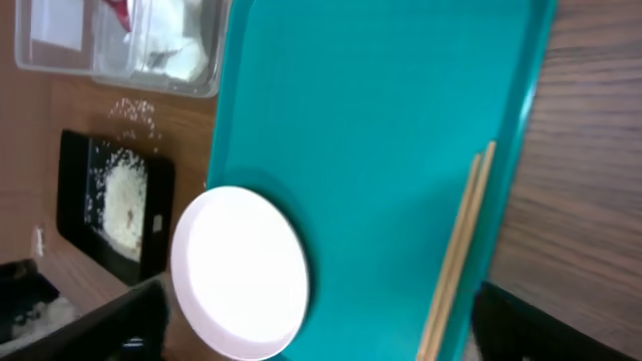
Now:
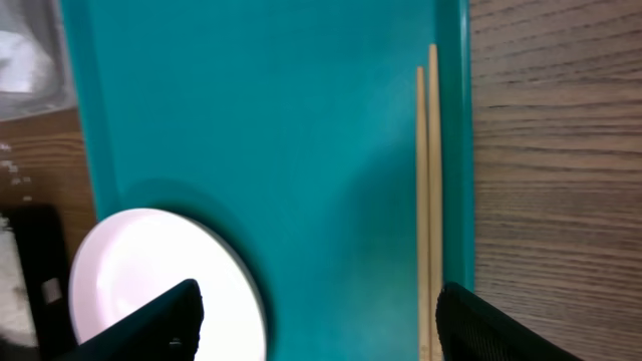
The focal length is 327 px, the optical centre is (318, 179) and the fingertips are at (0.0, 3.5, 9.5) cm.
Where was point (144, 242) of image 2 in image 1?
[234, 212]
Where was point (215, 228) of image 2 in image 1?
[289, 216]
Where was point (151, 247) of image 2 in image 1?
[238, 217]
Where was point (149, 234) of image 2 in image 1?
[240, 207]
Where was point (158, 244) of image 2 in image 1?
[243, 216]
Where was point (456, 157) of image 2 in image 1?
[487, 225]
